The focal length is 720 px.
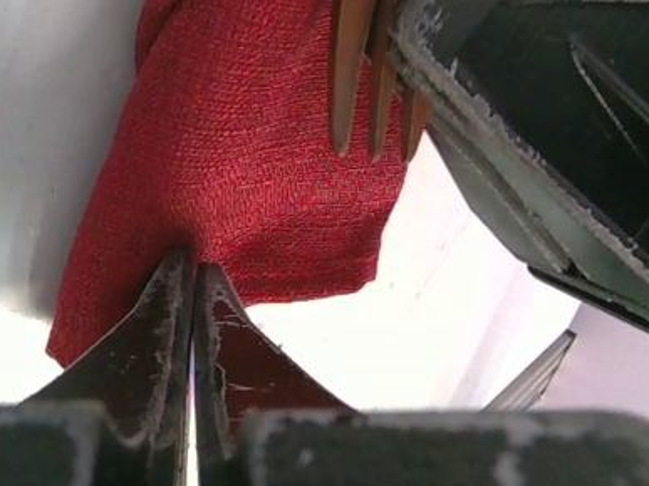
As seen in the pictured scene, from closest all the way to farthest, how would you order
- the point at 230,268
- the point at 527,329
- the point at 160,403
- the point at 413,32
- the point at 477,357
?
the point at 160,403, the point at 413,32, the point at 230,268, the point at 477,357, the point at 527,329

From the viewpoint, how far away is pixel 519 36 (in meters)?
0.13

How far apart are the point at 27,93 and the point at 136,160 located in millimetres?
23

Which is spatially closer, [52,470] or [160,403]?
[52,470]

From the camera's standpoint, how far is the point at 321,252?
0.18m

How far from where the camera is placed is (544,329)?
2.140 feet

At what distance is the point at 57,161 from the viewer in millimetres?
120

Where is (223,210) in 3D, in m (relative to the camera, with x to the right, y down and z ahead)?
(-0.020, -0.006, 0.138)

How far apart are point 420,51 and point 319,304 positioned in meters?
0.14

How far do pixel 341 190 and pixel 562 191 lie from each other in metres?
0.05

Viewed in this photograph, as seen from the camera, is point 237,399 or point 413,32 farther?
point 413,32

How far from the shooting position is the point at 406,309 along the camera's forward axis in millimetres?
324

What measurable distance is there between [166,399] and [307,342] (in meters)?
0.18

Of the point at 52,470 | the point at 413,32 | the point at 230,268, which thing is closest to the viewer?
the point at 52,470

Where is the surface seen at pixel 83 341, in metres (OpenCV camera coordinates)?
(-0.046, 0.019, 0.132)

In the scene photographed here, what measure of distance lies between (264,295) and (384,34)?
0.07 m

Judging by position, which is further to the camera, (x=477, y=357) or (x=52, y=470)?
(x=477, y=357)

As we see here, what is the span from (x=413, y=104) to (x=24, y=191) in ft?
0.26

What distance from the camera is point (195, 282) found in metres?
0.13

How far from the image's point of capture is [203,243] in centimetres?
13.9

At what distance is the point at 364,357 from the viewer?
1.020 ft

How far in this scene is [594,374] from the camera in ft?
2.67

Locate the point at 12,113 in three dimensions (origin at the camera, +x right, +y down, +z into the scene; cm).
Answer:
(-5.0, -2.1, 10.7)
